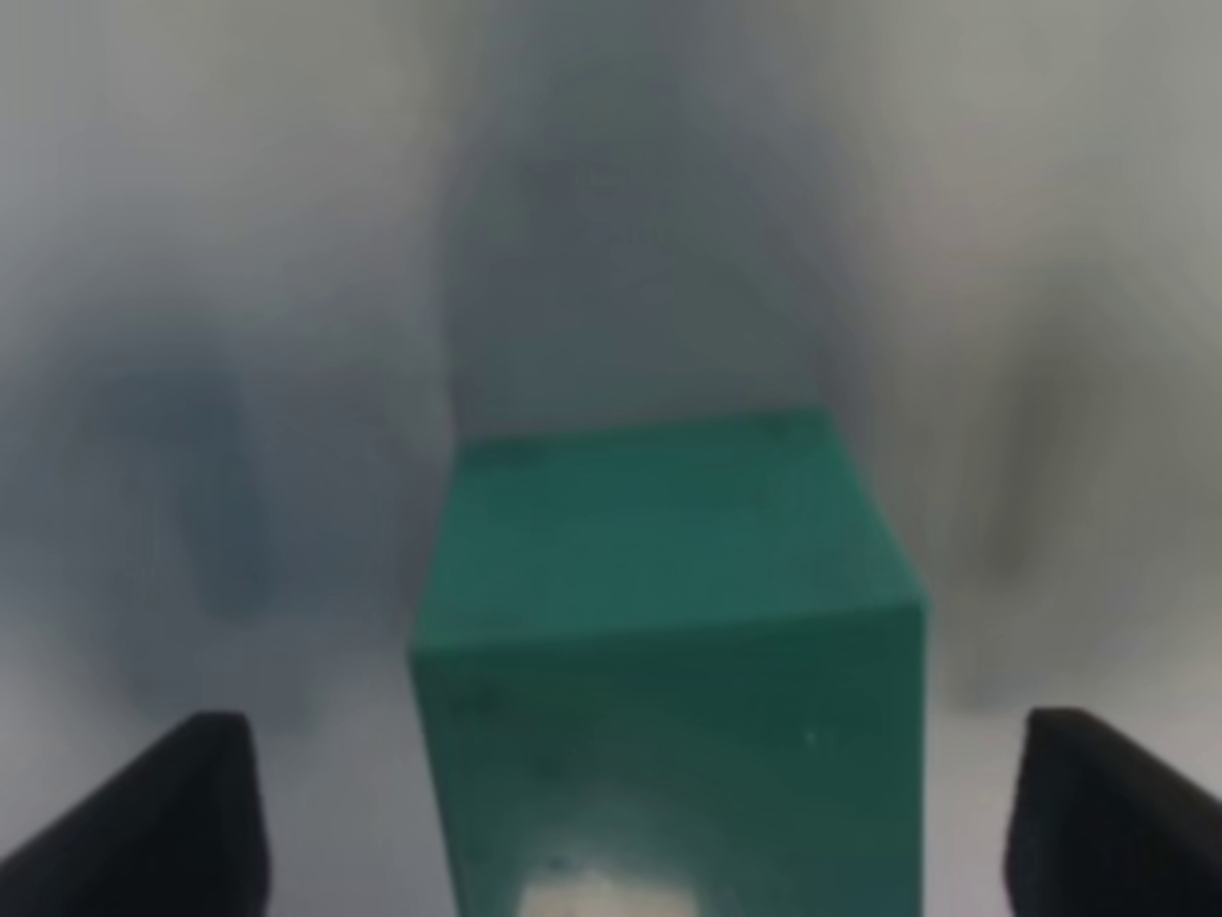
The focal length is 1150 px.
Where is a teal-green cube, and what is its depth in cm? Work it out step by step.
Location: (669, 648)
Edge pixels: (413, 663), (921, 663)
Size in the image = 921 - 413 = 508 px
Actual size: about 4.1 cm
Depth = focal length * actual size / size in the image = 1150 * 4.1 / 508 = 9.3 cm
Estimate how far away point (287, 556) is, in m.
0.13
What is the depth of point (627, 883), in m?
0.10
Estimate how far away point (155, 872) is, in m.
0.09
